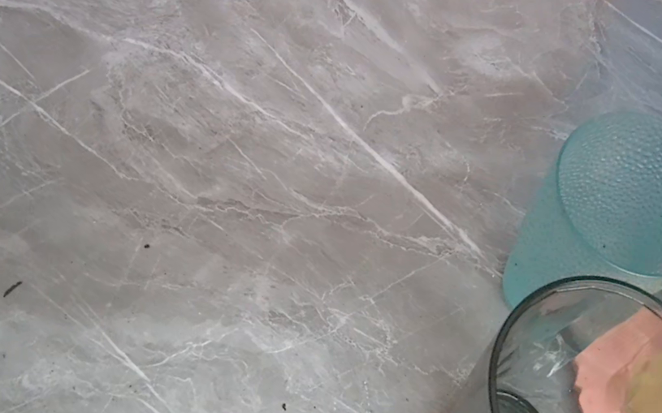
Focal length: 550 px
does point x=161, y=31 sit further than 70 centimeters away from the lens No.
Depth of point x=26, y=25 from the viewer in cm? 42.4 centimeters.
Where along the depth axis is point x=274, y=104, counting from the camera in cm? 39.8 centimeters.
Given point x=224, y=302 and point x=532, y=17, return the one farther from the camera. Point x=532, y=17.
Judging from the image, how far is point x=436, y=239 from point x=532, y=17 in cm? 20.0 centimeters.
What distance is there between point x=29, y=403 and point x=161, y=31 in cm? 25.1 centimeters.
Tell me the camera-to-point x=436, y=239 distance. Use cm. 35.2 centimeters.
